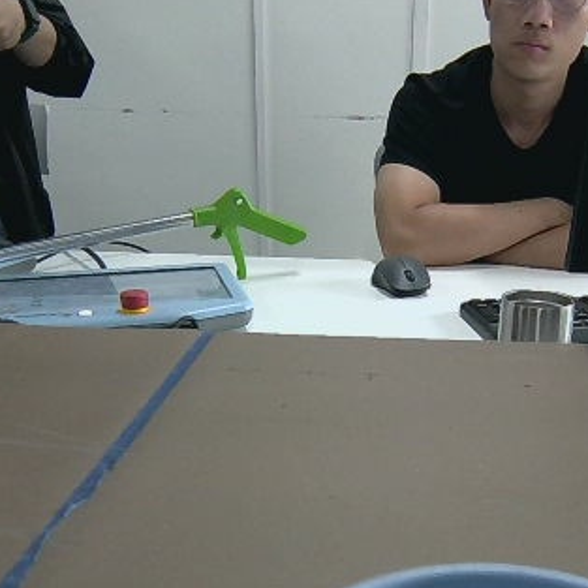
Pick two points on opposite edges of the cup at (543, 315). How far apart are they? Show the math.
Actual size ≈ 5.5 cm
Opposite edges: (500, 315), (572, 315)
Apparent size = 572 − 500 = 72 px
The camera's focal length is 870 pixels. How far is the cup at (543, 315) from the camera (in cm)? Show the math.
Depth = focal length × actual size / apparent size = 870 × 5.5 / 72 = 66.5 cm
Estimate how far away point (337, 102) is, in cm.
240.7
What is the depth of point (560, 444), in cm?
47.6
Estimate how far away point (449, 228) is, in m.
1.262
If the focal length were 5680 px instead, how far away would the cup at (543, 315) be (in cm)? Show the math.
Depth = focal length × actual size / apparent size = 5680 × 5.5 / 72 = 433.9 cm
